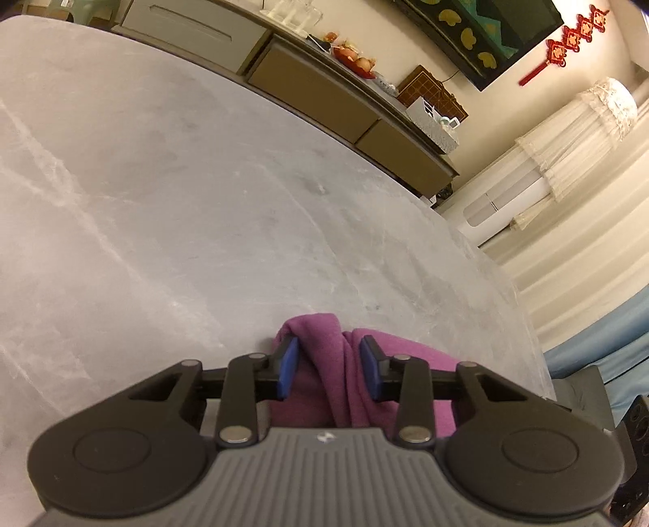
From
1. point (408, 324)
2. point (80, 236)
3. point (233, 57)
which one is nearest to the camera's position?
point (80, 236)

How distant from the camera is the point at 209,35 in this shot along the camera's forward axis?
79.8cm

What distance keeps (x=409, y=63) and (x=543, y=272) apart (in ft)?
4.74

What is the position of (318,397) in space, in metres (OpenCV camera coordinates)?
(-0.005, 0.059, 0.138)

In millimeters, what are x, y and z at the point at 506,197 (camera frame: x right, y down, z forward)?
(1071, -465, 1547)

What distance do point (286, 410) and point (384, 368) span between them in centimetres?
5.8

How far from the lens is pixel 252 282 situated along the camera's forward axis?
0.560 ft

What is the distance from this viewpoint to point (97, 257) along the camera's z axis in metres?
0.11

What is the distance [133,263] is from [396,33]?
62.81 inches

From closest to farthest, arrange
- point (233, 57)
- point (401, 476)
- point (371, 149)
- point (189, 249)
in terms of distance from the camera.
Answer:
1. point (401, 476)
2. point (189, 249)
3. point (233, 57)
4. point (371, 149)

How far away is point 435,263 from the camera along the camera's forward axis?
369mm

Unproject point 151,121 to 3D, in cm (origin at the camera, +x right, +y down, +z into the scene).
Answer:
(-13.5, -11.9, 18.1)

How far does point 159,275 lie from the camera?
0.13 m

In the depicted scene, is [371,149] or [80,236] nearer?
[80,236]

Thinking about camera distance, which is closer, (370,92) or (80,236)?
(80,236)

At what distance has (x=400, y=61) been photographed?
1233 mm

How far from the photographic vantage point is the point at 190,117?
0.21 m

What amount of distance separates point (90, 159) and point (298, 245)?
15.7 cm

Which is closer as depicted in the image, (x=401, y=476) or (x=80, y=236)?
(x=401, y=476)

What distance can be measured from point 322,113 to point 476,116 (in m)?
1.03

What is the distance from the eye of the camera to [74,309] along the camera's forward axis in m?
0.10

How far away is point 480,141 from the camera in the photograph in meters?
1.62

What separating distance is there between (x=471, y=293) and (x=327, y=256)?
0.28 m
